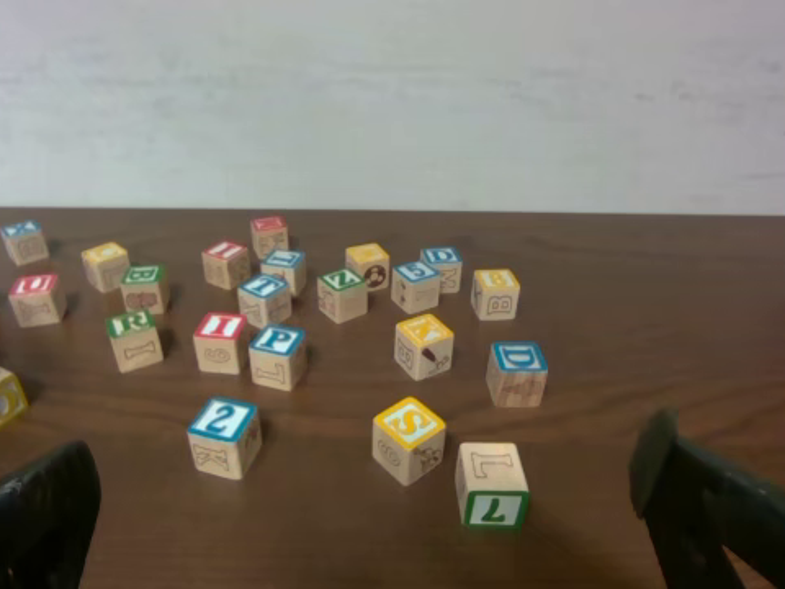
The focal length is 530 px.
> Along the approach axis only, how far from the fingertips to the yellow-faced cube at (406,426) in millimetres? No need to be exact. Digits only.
155
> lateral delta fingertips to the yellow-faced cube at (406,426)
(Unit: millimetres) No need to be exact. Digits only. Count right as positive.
24
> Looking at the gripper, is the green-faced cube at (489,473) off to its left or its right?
right
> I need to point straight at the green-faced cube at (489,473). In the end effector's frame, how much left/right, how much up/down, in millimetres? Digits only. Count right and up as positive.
[63, -117]
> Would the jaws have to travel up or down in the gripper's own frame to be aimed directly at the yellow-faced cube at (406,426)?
down
